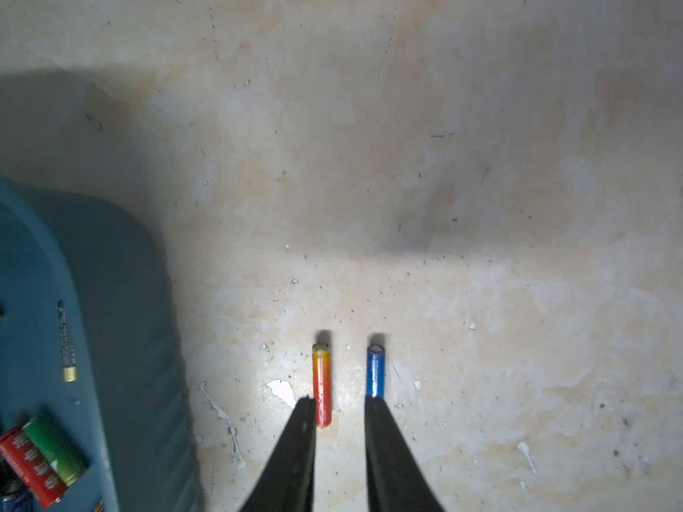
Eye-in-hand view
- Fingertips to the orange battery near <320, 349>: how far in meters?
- 0.060 m
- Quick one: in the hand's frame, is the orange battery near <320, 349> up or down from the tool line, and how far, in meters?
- down by 0.025 m
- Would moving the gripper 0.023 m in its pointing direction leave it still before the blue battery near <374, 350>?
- yes
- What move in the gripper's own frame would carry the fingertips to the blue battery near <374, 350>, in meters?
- right by 0.025 m, then down by 0.026 m, then forward by 0.054 m
